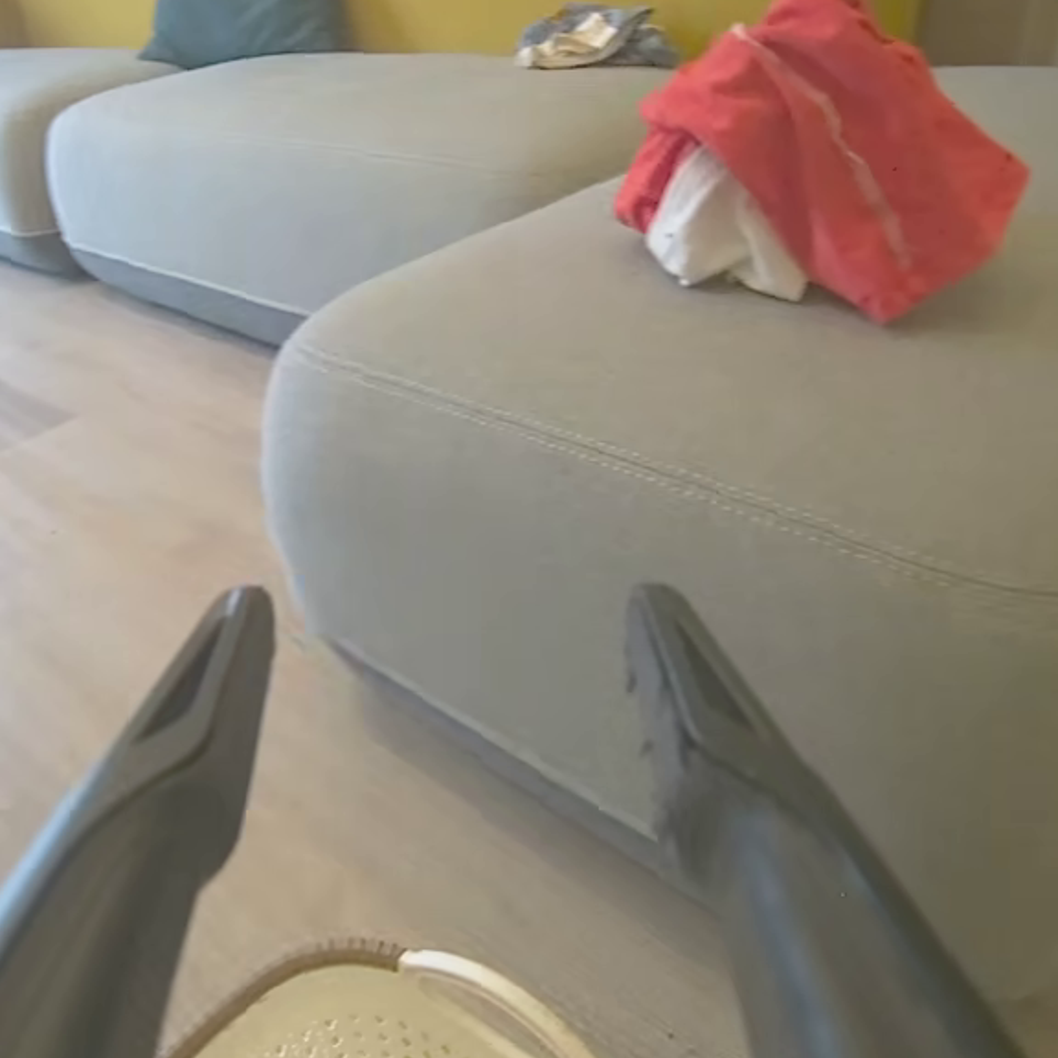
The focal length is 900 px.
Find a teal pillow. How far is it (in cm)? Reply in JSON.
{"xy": [248, 4], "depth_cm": 164.4}
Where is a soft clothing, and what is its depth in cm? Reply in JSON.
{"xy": [877, 175], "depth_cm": 46.2}
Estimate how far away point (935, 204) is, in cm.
45.4
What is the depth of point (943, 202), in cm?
45.2
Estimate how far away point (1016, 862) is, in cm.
37.4
